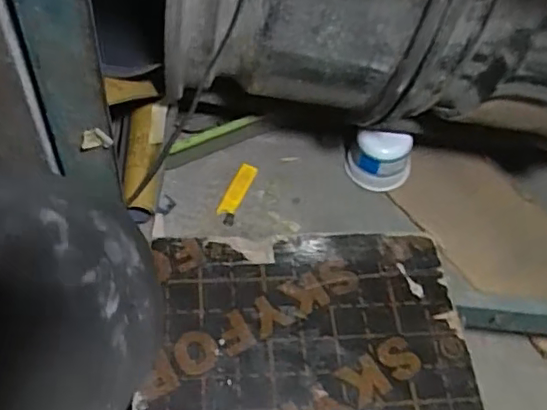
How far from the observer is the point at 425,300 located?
60.8cm

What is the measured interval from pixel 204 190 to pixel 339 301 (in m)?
0.33

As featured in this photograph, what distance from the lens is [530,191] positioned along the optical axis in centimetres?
93.0

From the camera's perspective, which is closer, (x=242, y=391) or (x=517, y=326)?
(x=242, y=391)

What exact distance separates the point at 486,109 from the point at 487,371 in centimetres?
33.0

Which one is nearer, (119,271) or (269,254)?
(119,271)

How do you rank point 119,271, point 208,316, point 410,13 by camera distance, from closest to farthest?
point 119,271, point 410,13, point 208,316

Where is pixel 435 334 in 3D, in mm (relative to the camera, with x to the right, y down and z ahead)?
(157, 126, 588)

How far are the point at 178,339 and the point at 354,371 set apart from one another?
0.548ft

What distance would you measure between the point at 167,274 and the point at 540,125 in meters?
0.43

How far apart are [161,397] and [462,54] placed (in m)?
0.41

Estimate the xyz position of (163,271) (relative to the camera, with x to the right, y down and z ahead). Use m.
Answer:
(-0.111, 0.067, 0.592)

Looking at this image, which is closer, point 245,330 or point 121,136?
point 245,330

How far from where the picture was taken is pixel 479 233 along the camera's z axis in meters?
0.86

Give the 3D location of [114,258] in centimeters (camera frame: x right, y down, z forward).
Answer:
(-6.3, 2.1, 23.0)

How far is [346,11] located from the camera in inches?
19.81

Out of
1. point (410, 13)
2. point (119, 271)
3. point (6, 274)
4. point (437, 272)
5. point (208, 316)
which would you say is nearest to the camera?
point (6, 274)

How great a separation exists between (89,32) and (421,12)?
30.0 cm

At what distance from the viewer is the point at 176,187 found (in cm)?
85.4

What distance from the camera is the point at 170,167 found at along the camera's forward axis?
868 mm

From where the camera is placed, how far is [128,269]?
240 millimetres

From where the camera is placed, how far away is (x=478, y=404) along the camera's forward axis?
554 mm

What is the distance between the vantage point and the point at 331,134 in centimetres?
92.8
